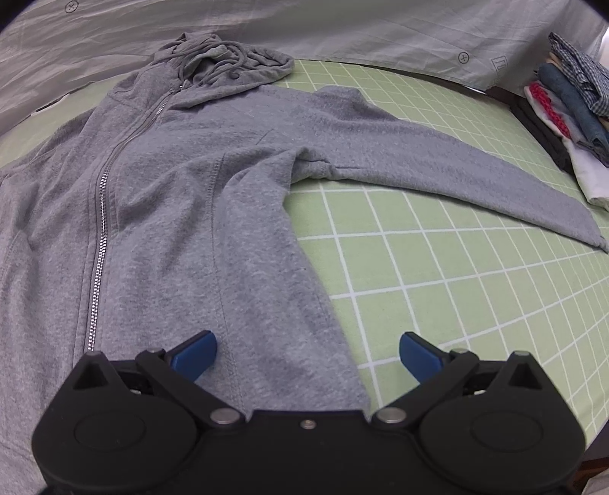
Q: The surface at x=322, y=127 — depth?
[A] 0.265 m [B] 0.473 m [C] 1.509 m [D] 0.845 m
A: A
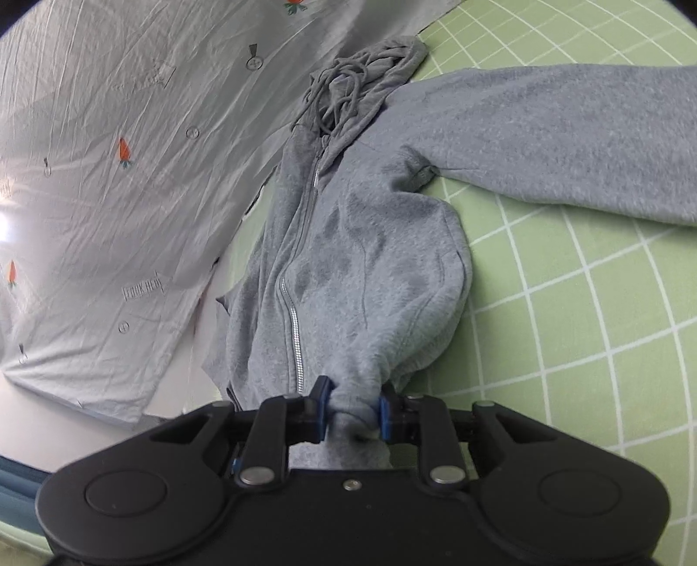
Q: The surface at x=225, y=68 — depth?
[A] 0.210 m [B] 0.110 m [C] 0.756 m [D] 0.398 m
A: D
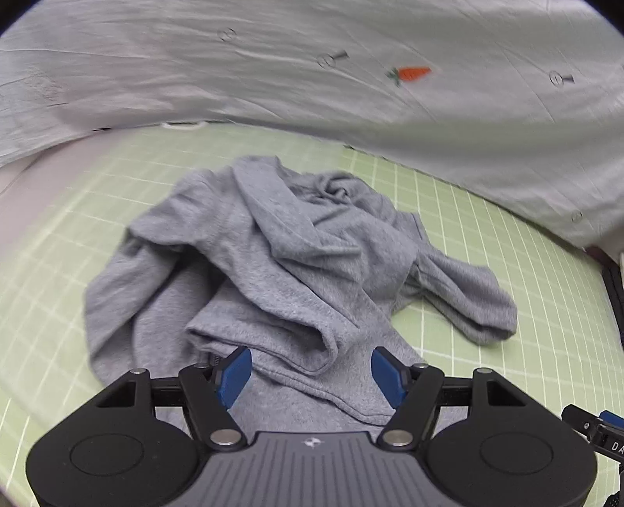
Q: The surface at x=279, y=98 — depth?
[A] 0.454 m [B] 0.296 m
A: A
